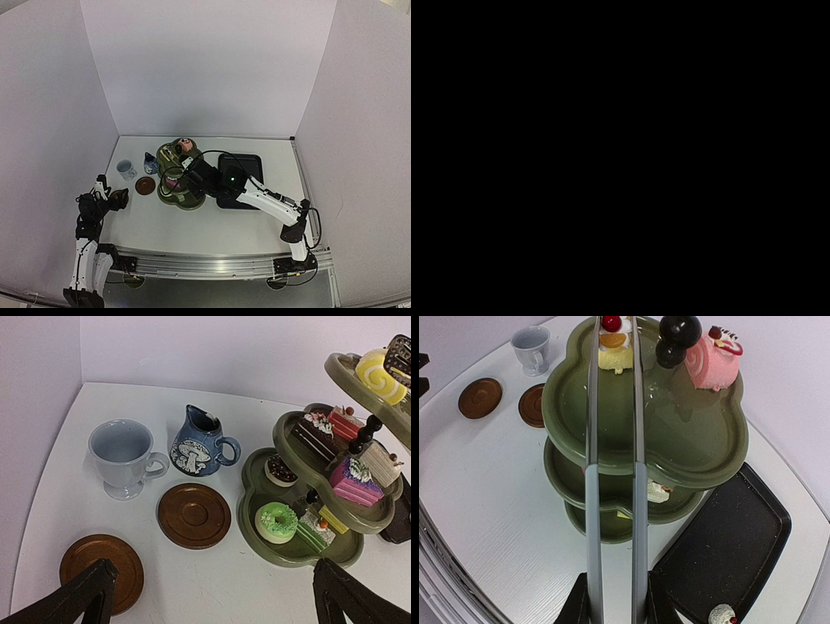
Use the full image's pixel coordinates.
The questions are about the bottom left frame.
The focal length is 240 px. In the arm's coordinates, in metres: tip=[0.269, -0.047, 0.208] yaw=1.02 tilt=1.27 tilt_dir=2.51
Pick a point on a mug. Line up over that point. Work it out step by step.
Mug: at (121, 454)
Spot straight below the gripper: (171, 619)
Gap right in the image ≈ -0.103 m
Gap up in the image ≈ 0.211 m
Image right, in the arm's axes = (cos(yaw), sin(yaw)) = (cos(1.02), sin(1.02)) = (0.523, 0.852)
Image up, in the arm's axes = (-sin(yaw), cos(yaw)) = (-0.852, 0.523)
Move = gap right · image right + gap up · image up = -0.103 · (0.523, 0.852) + 0.211 · (-0.852, 0.523) = (-0.234, 0.023) m
New position = tip + move = (0.269, -0.047) + (-0.234, 0.023) = (0.035, -0.024) m
Distance to move = √((-0.234)² + 0.023²) = 0.235 m
Lined up already (within 0.02 m)? 0.235 ≥ 0.02, so no
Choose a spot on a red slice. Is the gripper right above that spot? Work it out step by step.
Red slice: at (345, 421)
Spot straight below the gripper: (171, 619)
Gap right in the image ≈ 0.227 m
Gap up in the image ≈ 0.251 m
Image right, in the arm's axes = (cos(yaw), sin(yaw)) = (cos(1.02), sin(1.02)) = (0.523, 0.852)
Image up, in the arm's axes = (-sin(yaw), cos(yaw)) = (-0.852, 0.523)
Move = gap right · image right + gap up · image up = 0.227 · (0.523, 0.852) + 0.251 · (-0.852, 0.523) = (-0.095, 0.325) m
New position = tip + move = (0.269, -0.047) + (-0.095, 0.325) = (0.174, 0.278) m
Distance to move = √((-0.095)² + 0.325²) = 0.339 m
Lined up (within 0.02 m)? 0.339 ≥ 0.02, so no
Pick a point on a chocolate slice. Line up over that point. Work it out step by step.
Chocolate slice: at (313, 433)
Spot straight below the gripper: (171, 619)
Gap right in the image ≈ 0.147 m
Gap up in the image ≈ 0.202 m
Image right, in the arm's axes = (cos(yaw), sin(yaw)) = (cos(1.02), sin(1.02)) = (0.523, 0.852)
Image up, in the arm's axes = (-sin(yaw), cos(yaw)) = (-0.852, 0.523)
Move = gap right · image right + gap up · image up = 0.147 · (0.523, 0.852) + 0.202 · (-0.852, 0.523) = (-0.095, 0.231) m
New position = tip + move = (0.269, -0.047) + (-0.095, 0.231) = (0.174, 0.184) m
Distance to move = √((-0.095)² + 0.231²) = 0.250 m
Lined up already (within 0.02 m)? 0.250 ≥ 0.02, so no
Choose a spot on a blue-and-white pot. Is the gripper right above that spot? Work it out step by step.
Blue-and-white pot: at (198, 447)
Spot straight below the gripper: (171, 619)
Gap right in the image ≈ 0.010 m
Gap up in the image ≈ 0.245 m
Image right, in the arm's axes = (cos(yaw), sin(yaw)) = (cos(1.02), sin(1.02)) = (0.523, 0.852)
Image up, in the arm's axes = (-sin(yaw), cos(yaw)) = (-0.852, 0.523)
Move = gap right · image right + gap up · image up = 0.010 · (0.523, 0.852) + 0.245 · (-0.852, 0.523) = (-0.204, 0.137) m
New position = tip + move = (0.269, -0.047) + (-0.204, 0.137) = (0.065, 0.090) m
Distance to move = √((-0.204)² + 0.137²) = 0.246 m
Lined up (within 0.02 m)? 0.246 ≥ 0.02, so no
